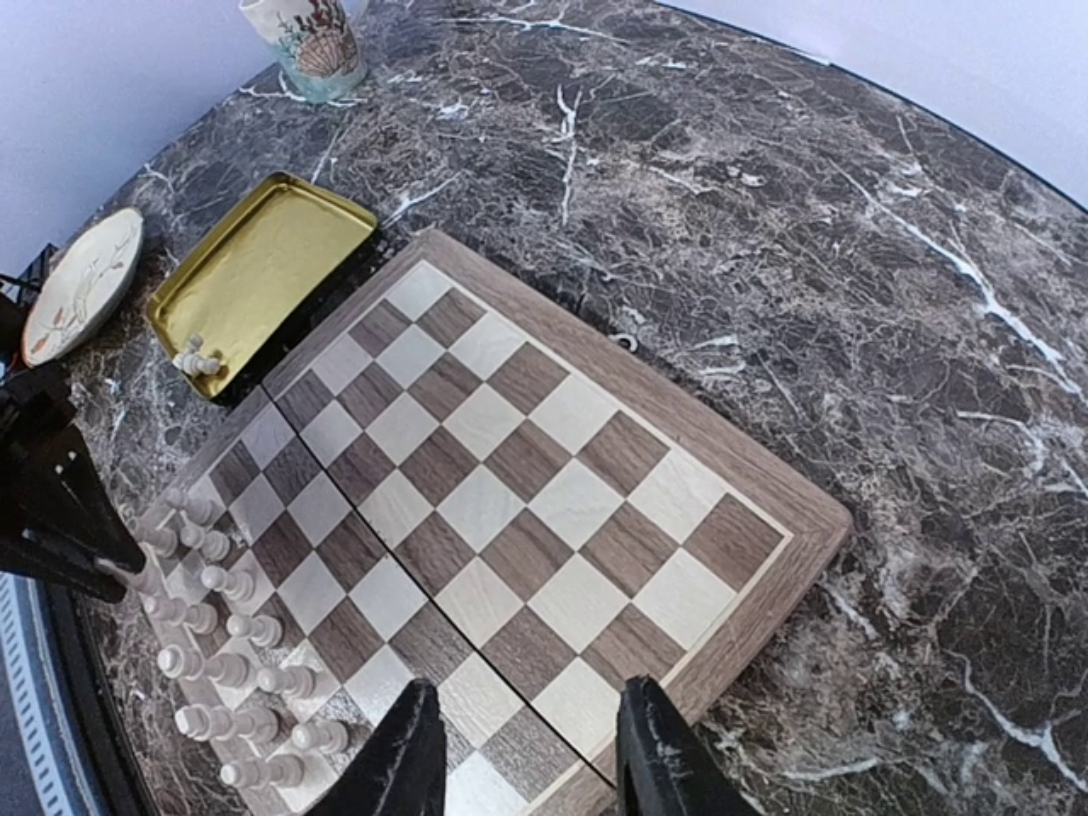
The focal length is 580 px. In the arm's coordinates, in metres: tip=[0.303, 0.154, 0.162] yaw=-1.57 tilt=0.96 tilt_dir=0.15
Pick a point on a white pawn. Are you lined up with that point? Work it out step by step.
White pawn: at (262, 629)
Where the gripper would land if it went straight down: (606, 702)
Offset right in the picture ≈ -0.156 m
Offset up in the picture ≈ 0.027 m
Picture right, in the arm's axes = (cos(yaw), sin(yaw)) = (cos(-1.57), sin(-1.57)) = (0.001, -1.000)
Picture up, in the arm's axes = (-sin(yaw), cos(yaw)) = (1.000, 0.001)
Move = offset right * picture right + offset up * picture up = -0.156 * (0.001, -1.000) + 0.027 * (1.000, 0.001) = (0.027, 0.156) m
Target = tip + move = (0.303, 0.154) + (0.027, 0.156) = (0.330, 0.310) m
Length of the move = sqrt(0.027^2 + 0.156^2) = 0.158 m
Lined up (within 0.02 m)? 0.158 >= 0.02, so no
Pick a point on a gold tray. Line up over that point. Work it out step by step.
Gold tray: at (293, 230)
Where the gripper would land if it went straight down: (606, 702)
Offset right in the picture ≈ -0.227 m
Offset up in the picture ≈ 0.333 m
Picture right, in the arm's axes = (cos(yaw), sin(yaw)) = (cos(-1.57), sin(-1.57)) = (0.001, -1.000)
Picture up, in the arm's axes = (-sin(yaw), cos(yaw)) = (1.000, 0.001)
Move = offset right * picture right + offset up * picture up = -0.227 * (0.001, -1.000) + 0.333 * (1.000, 0.001) = (0.333, 0.227) m
Target = tip + move = (0.303, 0.154) + (0.333, 0.227) = (0.636, 0.381) m
Length of the move = sqrt(0.333^2 + 0.227^2) = 0.403 m
Lined up before moving (within 0.02 m)? 0.403 >= 0.02, so no
